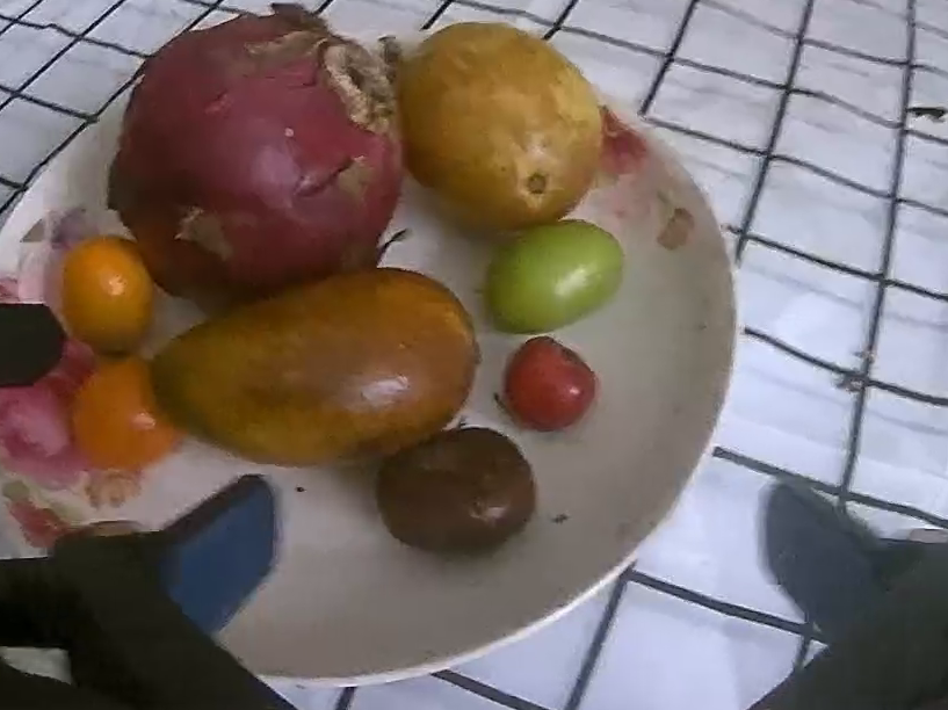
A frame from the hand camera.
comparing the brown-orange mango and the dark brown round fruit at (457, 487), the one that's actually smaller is the dark brown round fruit.
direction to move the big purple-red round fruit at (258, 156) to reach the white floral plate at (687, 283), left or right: right
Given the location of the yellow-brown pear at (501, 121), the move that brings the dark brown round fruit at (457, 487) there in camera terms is 0.3 in right, 3.3 in up and 1.4 in forward.
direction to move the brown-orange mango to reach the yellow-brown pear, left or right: right
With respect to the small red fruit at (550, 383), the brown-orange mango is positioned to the left in the frame.
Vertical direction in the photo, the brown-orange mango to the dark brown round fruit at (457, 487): down.
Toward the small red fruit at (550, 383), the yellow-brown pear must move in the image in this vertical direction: down.
